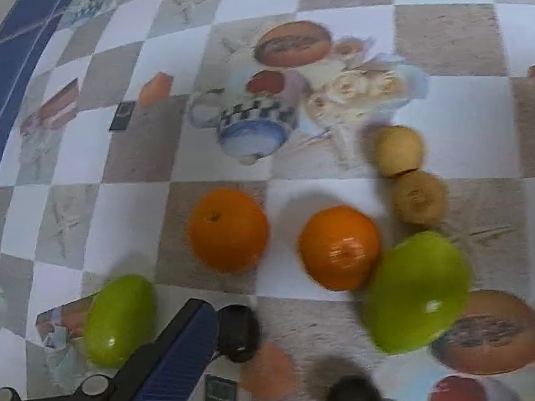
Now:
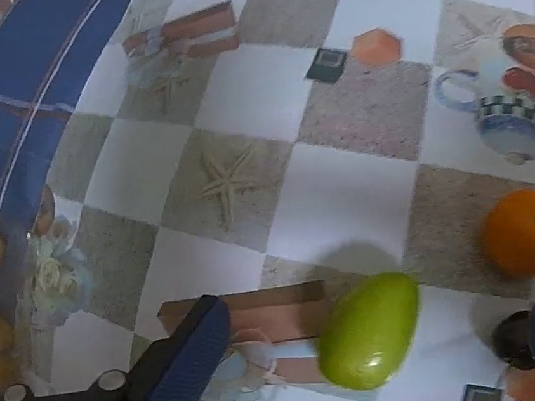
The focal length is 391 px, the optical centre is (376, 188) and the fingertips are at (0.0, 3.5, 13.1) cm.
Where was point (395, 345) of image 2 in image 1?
[120, 331]
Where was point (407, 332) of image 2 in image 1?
[138, 322]
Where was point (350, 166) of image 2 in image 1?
[128, 195]
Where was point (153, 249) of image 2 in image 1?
[32, 277]
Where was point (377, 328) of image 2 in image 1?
[105, 318]
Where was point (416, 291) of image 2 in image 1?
[152, 289]
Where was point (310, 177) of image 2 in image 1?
[106, 209]
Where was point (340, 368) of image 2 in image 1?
[89, 349]
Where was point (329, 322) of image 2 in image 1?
[89, 317]
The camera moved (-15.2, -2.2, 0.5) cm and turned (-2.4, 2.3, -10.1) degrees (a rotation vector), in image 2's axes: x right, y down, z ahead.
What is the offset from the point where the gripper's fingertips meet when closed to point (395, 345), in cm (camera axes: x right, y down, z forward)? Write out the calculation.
Same point in image 1: (120, 331)
Lens distortion: too large to triangulate
Depth ≈ 14.8 cm
Right of the camera ≈ 0.8 cm
Down from the camera ≈ 6.3 cm
From the fingertips = (right, down, depth) - fingertips = (0.8, 6.3, 14.8) - (0.0, 3.5, 13.1) = (0.8, 2.8, 1.7) cm
Between the fingers? no
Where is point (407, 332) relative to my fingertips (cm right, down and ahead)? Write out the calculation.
Same point in image 1: (138, 322)
Lens distortion: too large to triangulate
Depth ≈ 15.3 cm
Right of the camera ≈ 1.3 cm
Down from the camera ≈ 5.9 cm
From the fingertips = (right, down, depth) - fingertips = (1.3, 5.9, 15.3) - (0.0, 3.5, 13.1) = (1.3, 2.4, 2.2) cm
Between the fingers? no
